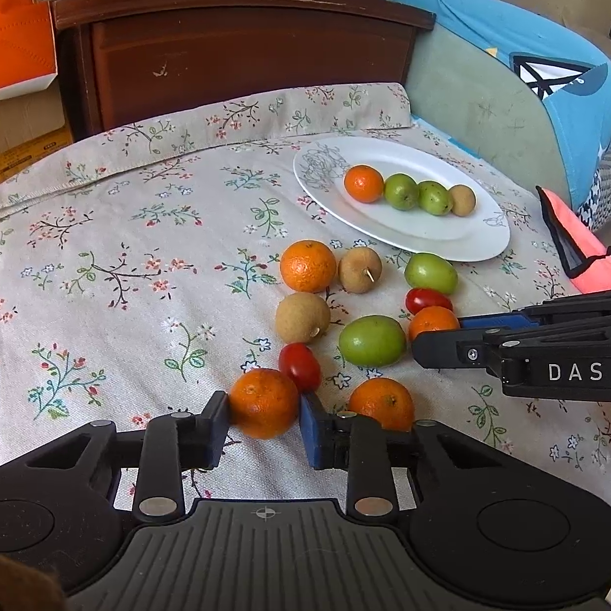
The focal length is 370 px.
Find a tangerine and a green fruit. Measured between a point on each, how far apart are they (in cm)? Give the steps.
Tangerine: at (265, 398), depth ≈ 14.1 cm
Green fruit: at (374, 340), depth ≈ 17.6 cm
Difference in the image plane ≈ 5.7 cm
Depth difference = 17.6 − 14.1 = 3.5 cm
Distance = √(difference in the image plane² + depth difference²) = √(5.7² + 3.5²) = 6.7 cm
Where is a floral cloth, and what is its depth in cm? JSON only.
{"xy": [122, 275], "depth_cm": 22.3}
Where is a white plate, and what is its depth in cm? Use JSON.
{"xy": [481, 235], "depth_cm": 26.8}
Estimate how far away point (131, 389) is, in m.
0.174
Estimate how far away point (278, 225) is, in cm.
26.4
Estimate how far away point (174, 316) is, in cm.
20.6
